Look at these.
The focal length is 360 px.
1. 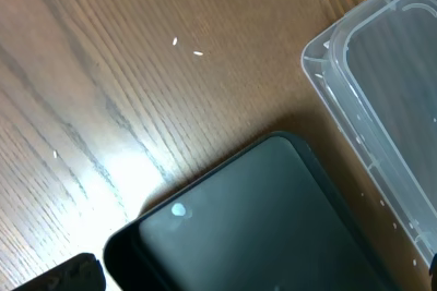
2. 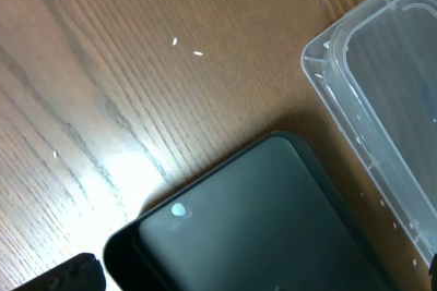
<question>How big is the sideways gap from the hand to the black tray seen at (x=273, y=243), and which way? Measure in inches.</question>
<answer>Right: 0.3 in.</answer>
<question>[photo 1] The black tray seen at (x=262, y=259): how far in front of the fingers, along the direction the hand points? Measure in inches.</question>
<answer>7.0 in.</answer>
